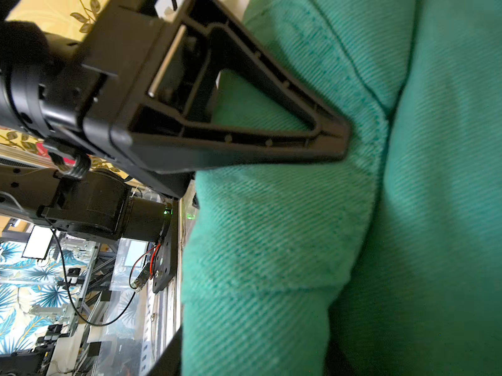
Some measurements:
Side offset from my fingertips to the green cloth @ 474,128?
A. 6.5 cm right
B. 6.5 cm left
A
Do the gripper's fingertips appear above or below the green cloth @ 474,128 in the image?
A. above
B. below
B
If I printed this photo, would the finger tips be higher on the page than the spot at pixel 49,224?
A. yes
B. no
B
